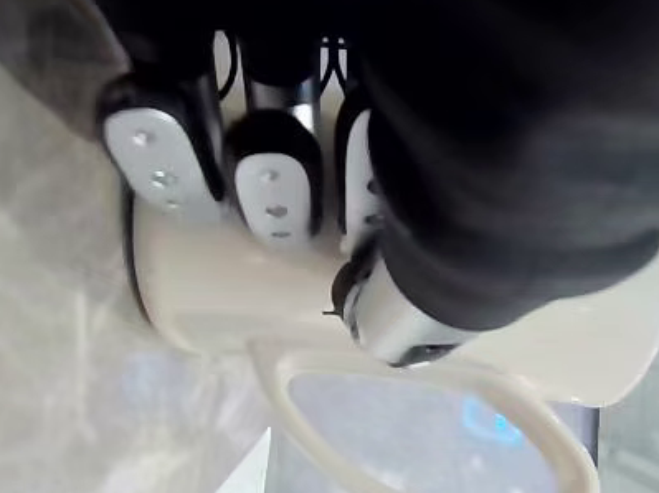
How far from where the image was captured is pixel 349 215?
0.103 meters

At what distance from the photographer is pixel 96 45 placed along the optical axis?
0.111 m

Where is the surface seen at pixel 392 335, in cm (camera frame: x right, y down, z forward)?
(1.3, 1.9, 10.6)

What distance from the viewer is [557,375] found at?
13.9cm

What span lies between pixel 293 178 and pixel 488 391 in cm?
8.9

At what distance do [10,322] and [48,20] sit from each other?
0.182ft

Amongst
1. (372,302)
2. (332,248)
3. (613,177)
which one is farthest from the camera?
(332,248)

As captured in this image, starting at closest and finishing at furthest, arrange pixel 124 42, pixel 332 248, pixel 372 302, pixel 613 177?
1. pixel 613 177
2. pixel 124 42
3. pixel 372 302
4. pixel 332 248

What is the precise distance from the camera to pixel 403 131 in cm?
6.2

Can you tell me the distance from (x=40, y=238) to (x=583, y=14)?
9.7 centimetres

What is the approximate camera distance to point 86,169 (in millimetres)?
112

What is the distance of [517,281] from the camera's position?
7.3 centimetres

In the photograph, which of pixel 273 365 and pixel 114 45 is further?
pixel 273 365

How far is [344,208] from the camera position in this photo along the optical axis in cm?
10.5

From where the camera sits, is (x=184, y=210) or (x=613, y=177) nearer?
(x=613, y=177)

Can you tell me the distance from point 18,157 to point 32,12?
0.025 m

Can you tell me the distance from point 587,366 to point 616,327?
0.014 meters

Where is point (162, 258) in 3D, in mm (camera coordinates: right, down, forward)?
(-47, 4, 144)

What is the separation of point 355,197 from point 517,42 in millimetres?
50

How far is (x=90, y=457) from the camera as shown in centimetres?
12.3

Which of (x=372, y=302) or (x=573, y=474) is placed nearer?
(x=372, y=302)

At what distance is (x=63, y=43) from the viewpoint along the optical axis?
100 mm

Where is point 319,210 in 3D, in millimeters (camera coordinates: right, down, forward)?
(-2, -8, 116)
